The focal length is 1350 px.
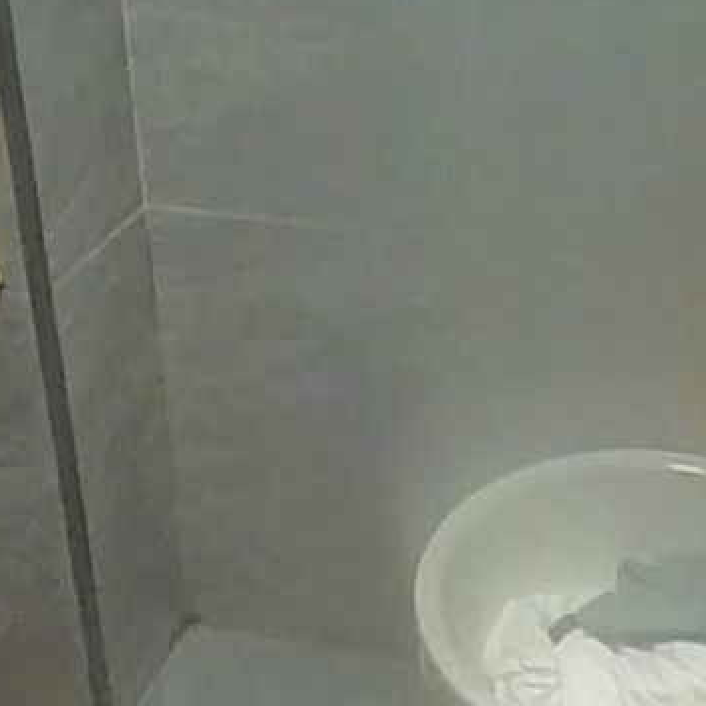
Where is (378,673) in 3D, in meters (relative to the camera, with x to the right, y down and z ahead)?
(0.037, 0.456, 1.911)

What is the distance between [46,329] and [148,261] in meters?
0.24

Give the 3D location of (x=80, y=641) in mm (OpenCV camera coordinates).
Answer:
(-368, 389, 1816)

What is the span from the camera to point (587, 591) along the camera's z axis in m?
1.42

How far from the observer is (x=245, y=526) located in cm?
197.8

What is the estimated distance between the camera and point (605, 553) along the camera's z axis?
142.5 centimetres

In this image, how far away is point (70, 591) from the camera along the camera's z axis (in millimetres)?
1780

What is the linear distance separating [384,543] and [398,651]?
6.15 inches

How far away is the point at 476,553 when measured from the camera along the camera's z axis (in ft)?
4.66

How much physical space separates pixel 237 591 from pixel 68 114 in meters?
0.75

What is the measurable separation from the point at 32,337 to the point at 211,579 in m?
0.55

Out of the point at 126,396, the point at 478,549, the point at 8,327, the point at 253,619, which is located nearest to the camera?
the point at 478,549

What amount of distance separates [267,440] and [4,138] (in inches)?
23.81

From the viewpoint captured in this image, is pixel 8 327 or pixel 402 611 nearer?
pixel 8 327

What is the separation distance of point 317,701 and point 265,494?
0.999 ft

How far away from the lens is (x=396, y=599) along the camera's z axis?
1.94 meters

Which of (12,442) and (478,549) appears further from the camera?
(12,442)

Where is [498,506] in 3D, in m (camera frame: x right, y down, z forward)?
(0.154, 0.163, 1.433)

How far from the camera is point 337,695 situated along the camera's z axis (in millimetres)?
1910

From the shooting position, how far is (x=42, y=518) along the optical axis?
1.73 meters

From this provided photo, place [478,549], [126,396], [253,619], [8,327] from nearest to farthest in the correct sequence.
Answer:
1. [478,549]
2. [8,327]
3. [126,396]
4. [253,619]

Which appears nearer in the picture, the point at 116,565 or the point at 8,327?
the point at 8,327

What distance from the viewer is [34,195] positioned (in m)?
1.56
